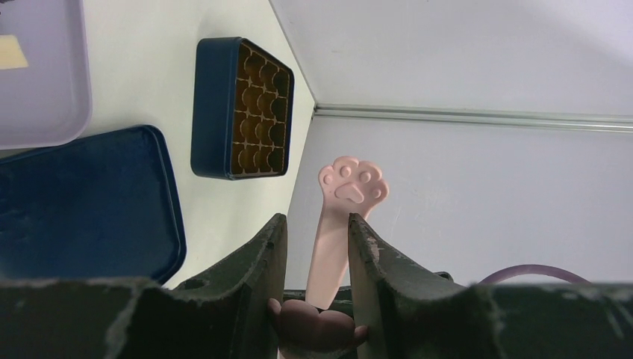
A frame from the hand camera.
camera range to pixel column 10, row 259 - 24 cm
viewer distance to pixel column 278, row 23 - 60 cm
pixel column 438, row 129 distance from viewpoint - 83 cm
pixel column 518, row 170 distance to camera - 74 cm
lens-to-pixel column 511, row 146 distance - 77 cm
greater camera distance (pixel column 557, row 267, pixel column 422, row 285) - Pixel column 557, row 267
